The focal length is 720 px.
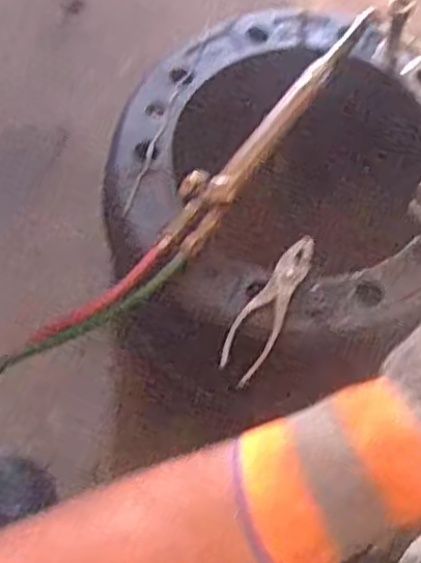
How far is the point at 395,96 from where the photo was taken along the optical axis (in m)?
0.80

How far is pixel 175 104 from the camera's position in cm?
76.5

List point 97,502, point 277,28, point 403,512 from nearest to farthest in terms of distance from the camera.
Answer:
point 403,512 < point 97,502 < point 277,28

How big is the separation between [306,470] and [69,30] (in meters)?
1.03

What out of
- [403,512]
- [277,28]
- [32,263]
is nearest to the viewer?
[403,512]

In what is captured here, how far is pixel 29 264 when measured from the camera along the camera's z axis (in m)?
1.10

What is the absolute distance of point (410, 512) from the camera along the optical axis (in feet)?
0.93

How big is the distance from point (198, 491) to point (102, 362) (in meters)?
0.69

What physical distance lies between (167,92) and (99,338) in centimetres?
35.9

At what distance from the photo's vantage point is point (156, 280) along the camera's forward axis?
67.8 cm

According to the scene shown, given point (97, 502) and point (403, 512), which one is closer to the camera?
point (403, 512)

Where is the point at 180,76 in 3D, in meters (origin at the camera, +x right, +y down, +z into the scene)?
(-0.032, -0.223, 0.774)

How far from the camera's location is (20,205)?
1090 mm

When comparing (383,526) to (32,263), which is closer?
(383,526)

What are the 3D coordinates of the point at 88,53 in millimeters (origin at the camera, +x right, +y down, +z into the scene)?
(-194, -364, 1149)

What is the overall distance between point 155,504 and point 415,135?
623 millimetres

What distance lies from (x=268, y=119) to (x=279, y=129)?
15 mm

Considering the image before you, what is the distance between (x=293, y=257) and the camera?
675 millimetres

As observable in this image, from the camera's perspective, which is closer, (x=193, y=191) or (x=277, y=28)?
(x=193, y=191)

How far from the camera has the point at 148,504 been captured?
31.1cm

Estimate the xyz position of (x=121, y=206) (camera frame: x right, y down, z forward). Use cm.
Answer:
(-9.0, -7.8, 74.3)

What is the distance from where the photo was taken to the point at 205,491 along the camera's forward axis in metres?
0.31

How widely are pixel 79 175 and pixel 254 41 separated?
0.41 meters
